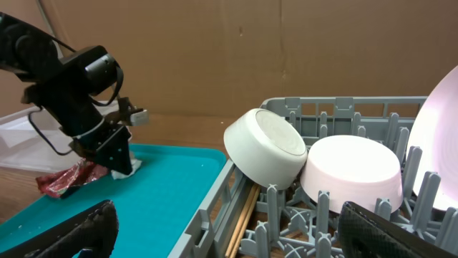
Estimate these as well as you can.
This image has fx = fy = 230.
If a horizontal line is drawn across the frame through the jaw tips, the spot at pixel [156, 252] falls below it.
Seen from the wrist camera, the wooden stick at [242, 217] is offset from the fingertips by 1.8 centimeters to the right.
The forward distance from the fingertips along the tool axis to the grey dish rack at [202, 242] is 7.5 centimeters.
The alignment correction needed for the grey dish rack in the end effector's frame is 2.2 centimeters to the left and 11.0 centimeters down.
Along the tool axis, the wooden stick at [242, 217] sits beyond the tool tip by 14.6 centimeters.
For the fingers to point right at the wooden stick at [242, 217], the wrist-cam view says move down.
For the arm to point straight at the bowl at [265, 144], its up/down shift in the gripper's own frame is 5.7 centimeters down.
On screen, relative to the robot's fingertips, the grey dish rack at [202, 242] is lower.
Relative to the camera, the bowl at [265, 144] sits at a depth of 26.7 centimeters.
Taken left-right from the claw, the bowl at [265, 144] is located 4.3 centimeters to the right.
